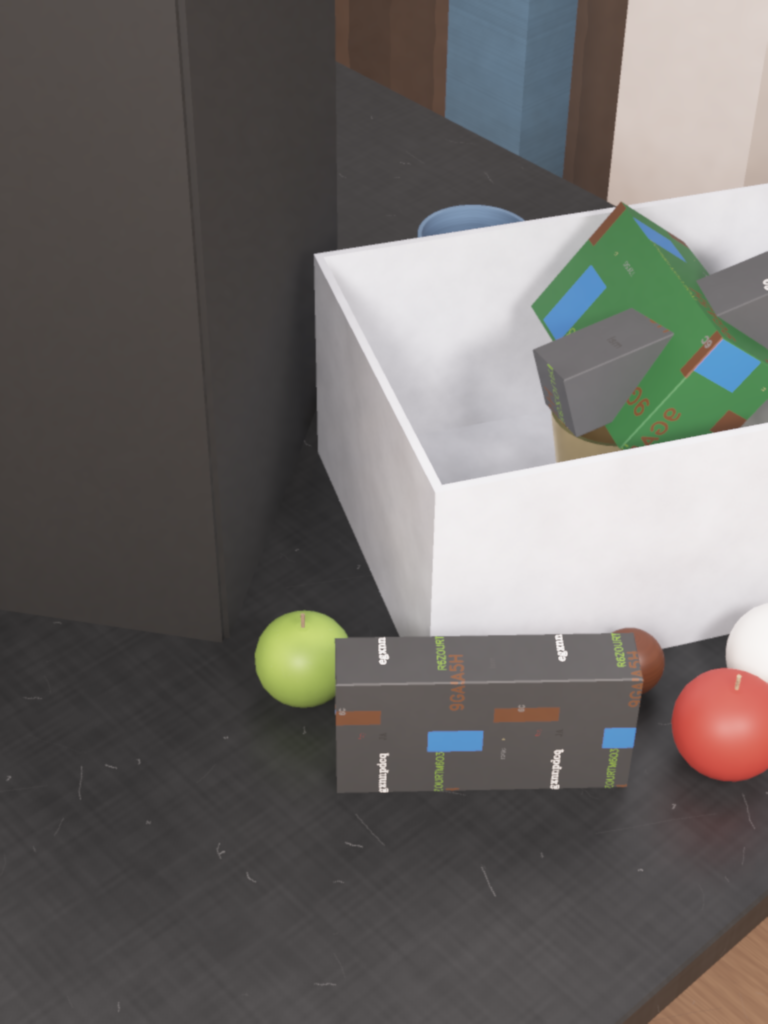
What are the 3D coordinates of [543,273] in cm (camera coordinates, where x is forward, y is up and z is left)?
(121.3, 16.9, -11.3)

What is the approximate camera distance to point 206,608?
3.587ft

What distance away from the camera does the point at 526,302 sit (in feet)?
4.02

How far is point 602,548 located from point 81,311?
1.109 ft

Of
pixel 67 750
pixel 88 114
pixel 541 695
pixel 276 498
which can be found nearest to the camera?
pixel 88 114

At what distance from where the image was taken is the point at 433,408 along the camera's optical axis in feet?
4.14

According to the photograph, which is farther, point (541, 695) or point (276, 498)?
point (276, 498)

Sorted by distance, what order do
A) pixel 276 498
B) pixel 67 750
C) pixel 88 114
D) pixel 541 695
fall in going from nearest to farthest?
1. pixel 88 114
2. pixel 541 695
3. pixel 67 750
4. pixel 276 498

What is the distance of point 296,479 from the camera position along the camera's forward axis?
1.24 metres

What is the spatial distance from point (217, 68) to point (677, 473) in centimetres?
35.3

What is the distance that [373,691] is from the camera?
0.96 metres

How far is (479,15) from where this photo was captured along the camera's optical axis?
262.5cm

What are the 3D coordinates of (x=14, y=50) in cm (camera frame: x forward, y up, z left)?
(86.1, 23.2, 18.6)

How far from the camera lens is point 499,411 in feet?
4.21

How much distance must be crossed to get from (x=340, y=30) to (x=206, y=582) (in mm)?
2192

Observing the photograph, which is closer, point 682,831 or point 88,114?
point 88,114

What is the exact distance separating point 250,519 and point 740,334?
33.7cm

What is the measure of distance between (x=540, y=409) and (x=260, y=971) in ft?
1.73

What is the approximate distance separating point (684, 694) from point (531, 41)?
69.58 inches

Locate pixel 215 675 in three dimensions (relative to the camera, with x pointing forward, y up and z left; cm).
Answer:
(108.9, -10.4, 10.7)

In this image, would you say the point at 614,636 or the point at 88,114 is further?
the point at 614,636

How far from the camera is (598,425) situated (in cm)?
108.4

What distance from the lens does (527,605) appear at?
41.16 inches
